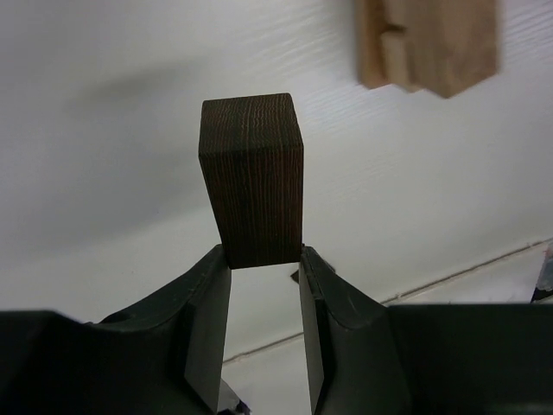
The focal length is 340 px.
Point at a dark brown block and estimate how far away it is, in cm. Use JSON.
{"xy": [251, 136], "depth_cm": 9.8}
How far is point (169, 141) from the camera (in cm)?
22.2
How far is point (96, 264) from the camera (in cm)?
26.7
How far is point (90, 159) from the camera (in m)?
0.22
